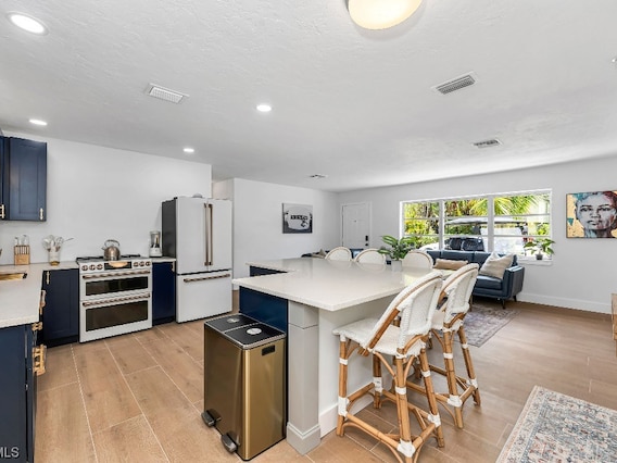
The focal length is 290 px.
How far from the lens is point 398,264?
296 cm

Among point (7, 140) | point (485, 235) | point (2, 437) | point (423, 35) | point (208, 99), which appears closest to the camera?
point (2, 437)

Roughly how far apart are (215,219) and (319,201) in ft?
14.4

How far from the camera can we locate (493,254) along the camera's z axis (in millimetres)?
5788

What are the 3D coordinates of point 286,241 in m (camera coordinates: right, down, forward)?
(-0.58, 0.26, 7.43)

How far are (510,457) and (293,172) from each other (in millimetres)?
4934

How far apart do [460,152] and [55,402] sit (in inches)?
209

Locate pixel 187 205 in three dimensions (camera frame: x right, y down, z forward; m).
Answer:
(-1.73, -0.36, 4.10)

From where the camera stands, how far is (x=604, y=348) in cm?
348

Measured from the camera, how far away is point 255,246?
674 centimetres

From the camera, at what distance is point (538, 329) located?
13.6ft

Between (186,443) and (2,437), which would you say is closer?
(2,437)

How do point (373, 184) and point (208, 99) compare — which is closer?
point (208, 99)

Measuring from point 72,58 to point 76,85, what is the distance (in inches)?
17.2

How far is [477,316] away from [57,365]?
542cm

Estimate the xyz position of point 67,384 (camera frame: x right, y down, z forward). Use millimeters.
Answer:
(-2077, 1315, 2437)

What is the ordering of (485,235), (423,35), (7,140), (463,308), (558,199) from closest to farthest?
(423,35), (463,308), (7,140), (558,199), (485,235)

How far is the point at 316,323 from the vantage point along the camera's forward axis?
180 centimetres

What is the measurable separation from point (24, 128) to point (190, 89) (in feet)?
8.19

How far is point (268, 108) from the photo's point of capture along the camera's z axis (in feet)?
9.10

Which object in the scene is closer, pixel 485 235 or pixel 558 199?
pixel 558 199

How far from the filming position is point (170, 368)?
277 cm

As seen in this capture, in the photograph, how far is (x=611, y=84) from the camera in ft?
7.97
